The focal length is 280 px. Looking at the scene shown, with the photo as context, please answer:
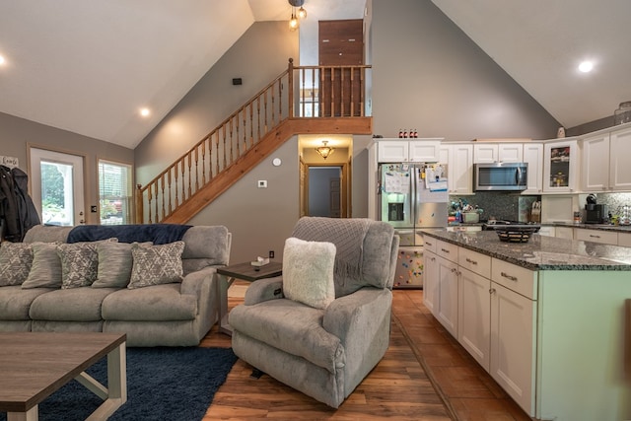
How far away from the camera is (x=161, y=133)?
5.68 meters

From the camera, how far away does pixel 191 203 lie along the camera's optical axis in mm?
4629

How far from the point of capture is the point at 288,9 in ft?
17.2

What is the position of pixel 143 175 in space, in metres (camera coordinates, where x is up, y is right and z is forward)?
(0.73, -3.53, 5.77)

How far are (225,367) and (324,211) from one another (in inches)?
280

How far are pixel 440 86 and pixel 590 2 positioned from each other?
191cm

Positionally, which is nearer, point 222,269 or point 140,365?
point 140,365

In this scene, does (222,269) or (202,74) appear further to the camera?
(202,74)

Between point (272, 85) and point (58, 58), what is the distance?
2718 mm

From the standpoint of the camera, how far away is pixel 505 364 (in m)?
1.67

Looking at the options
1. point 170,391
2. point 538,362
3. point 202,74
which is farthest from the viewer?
point 202,74

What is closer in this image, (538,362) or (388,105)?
(538,362)

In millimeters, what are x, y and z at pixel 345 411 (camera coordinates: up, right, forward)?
(-1170, 175, 1633)

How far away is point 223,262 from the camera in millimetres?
2809

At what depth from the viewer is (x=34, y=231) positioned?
2.80 m

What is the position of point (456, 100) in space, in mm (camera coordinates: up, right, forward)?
(1829, 2343, 4648)

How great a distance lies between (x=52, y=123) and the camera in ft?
12.9

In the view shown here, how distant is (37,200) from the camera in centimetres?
378

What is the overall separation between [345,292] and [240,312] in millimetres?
776

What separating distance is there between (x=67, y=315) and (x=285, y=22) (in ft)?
18.9

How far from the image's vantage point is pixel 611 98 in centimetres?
360

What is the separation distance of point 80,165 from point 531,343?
19.4 ft

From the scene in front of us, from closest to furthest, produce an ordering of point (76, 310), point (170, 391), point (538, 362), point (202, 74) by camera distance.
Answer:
point (538, 362) → point (170, 391) → point (76, 310) → point (202, 74)
